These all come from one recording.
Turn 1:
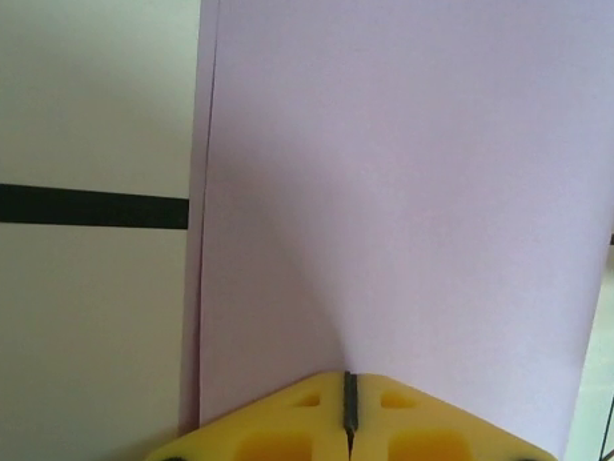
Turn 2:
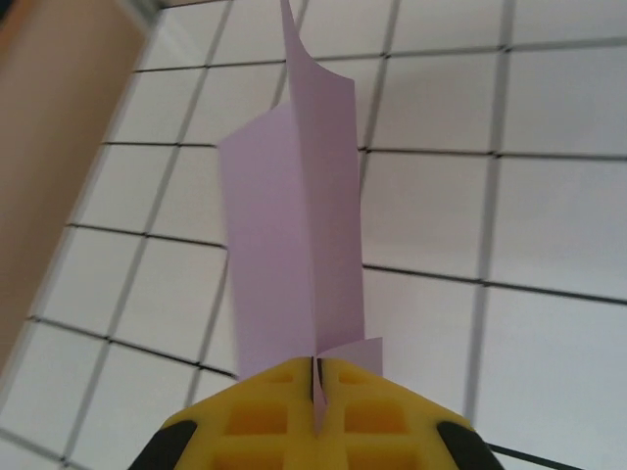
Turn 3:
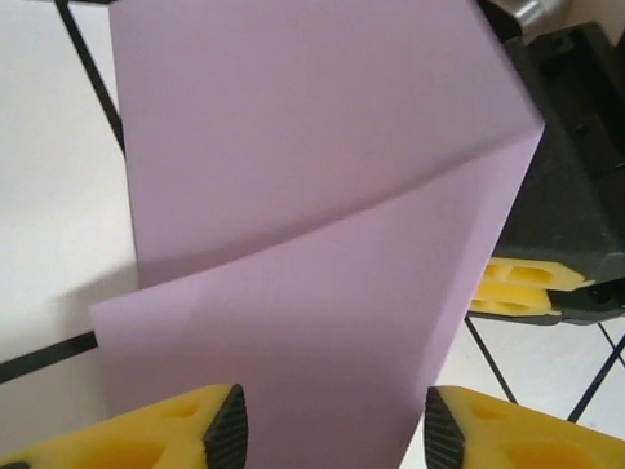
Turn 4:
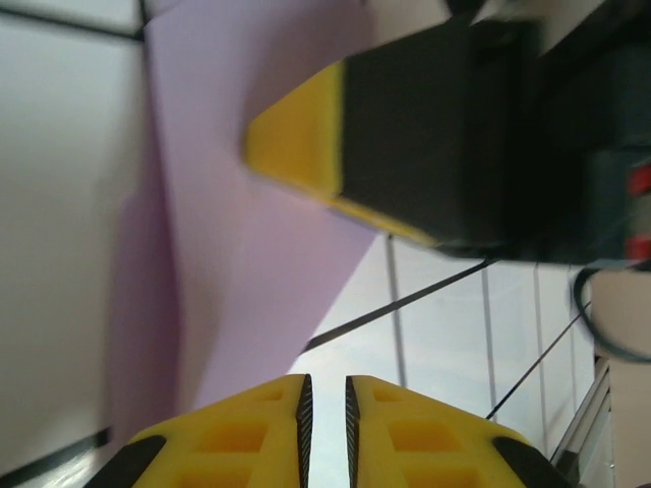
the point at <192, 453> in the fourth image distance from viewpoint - 6 cm
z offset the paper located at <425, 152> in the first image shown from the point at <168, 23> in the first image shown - 4 cm
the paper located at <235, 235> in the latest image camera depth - 13 cm
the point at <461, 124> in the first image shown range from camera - 10 cm
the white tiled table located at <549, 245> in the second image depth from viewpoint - 26 cm
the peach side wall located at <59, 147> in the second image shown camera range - 42 cm
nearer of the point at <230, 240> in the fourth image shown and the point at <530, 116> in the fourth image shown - the point at <530, 116> in the fourth image shown
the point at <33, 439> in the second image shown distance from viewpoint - 33 cm
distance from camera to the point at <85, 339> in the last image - 10 cm
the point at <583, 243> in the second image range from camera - 25 cm
